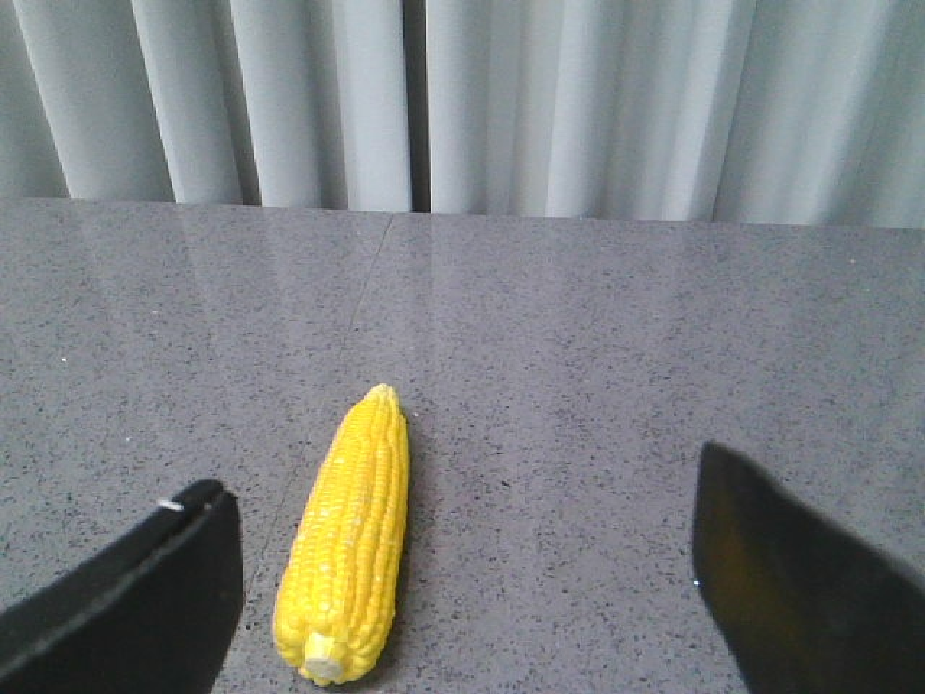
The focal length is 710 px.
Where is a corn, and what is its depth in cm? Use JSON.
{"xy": [336, 600], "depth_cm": 29.3}
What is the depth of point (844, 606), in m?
0.076
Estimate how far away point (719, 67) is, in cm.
61.7
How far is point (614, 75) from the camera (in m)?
0.645
